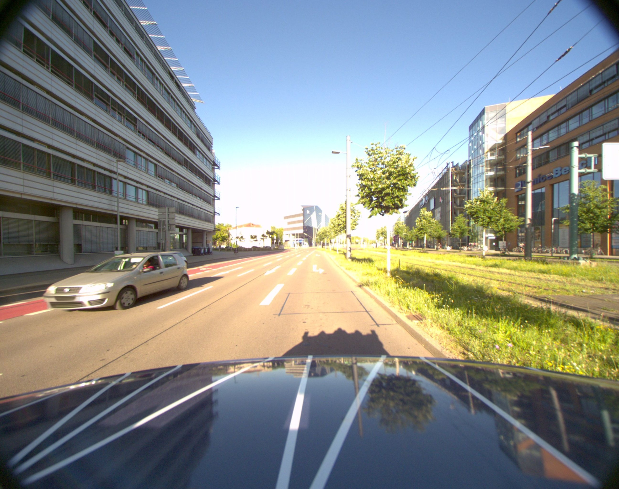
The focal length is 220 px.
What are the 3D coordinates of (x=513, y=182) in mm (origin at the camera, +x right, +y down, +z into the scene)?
(38459, -12189, 41317)

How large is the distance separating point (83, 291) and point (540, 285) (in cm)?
1562

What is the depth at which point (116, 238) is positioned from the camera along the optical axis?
63.8ft

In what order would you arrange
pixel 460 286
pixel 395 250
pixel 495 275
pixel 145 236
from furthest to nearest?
pixel 395 250 → pixel 145 236 → pixel 495 275 → pixel 460 286

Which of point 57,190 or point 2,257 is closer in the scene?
point 2,257

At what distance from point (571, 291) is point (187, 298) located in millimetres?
13650

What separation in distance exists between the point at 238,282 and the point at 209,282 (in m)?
1.45

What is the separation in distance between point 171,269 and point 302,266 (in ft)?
31.8

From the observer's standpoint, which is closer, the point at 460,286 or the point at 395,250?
the point at 460,286

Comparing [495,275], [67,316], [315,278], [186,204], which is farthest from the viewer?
[186,204]

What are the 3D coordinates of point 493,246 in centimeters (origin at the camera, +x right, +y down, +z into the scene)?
(3996, -16, 4738)

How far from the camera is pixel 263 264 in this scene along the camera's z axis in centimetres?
1978

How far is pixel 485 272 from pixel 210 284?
15143 mm

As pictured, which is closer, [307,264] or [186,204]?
[307,264]

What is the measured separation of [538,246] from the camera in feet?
117

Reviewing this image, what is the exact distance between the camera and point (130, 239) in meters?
20.5

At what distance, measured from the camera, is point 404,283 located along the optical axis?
7742 millimetres

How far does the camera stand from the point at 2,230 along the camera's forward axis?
1179cm

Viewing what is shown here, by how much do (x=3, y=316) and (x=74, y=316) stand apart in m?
2.19

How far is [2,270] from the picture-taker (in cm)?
1140

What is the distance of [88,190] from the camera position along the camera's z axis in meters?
15.7

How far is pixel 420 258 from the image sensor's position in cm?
2464

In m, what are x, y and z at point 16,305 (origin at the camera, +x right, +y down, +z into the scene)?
(-9.77, 1.93, 7.20)
